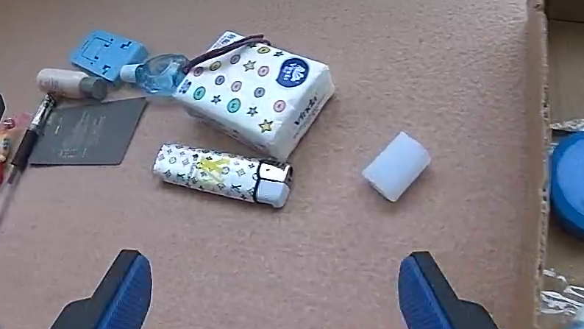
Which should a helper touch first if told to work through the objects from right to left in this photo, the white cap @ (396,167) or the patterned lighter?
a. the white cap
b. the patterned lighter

a. the white cap

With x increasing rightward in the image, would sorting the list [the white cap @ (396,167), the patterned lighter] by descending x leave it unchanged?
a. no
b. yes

b. yes

